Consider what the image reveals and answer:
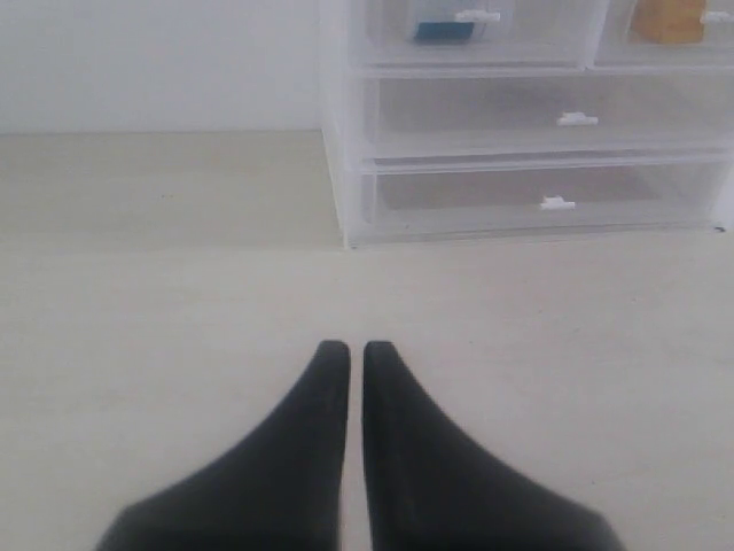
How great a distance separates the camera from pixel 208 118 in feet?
2.138

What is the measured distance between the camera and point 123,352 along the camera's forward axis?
37.5 centimetres

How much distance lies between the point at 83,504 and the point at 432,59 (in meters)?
0.342

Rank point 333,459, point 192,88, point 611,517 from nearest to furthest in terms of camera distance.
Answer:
point 333,459, point 611,517, point 192,88

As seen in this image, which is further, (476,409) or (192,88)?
(192,88)

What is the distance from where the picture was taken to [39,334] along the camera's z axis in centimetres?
38.7

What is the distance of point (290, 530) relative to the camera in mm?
50

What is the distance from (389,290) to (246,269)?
0.117 meters

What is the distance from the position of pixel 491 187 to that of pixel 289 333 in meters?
0.209

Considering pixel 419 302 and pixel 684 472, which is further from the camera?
pixel 419 302

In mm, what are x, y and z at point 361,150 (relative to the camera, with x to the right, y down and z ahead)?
(-2, -76, 434)

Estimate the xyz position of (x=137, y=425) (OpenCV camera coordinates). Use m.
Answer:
(-0.132, 0.101, 0.329)

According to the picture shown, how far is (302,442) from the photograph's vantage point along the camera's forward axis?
0.073m

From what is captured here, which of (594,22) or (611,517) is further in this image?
(594,22)

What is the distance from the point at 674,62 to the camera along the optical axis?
0.421m

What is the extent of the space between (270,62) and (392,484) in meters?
0.612

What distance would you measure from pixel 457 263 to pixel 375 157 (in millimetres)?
110

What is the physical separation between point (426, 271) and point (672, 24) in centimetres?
25.1

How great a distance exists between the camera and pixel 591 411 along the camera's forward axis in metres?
0.346

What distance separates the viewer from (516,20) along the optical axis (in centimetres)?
38.9

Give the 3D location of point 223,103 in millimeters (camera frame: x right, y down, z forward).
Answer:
(-161, -166, 643)

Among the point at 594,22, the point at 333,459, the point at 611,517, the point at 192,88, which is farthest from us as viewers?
the point at 192,88

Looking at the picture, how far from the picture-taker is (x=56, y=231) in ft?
1.604
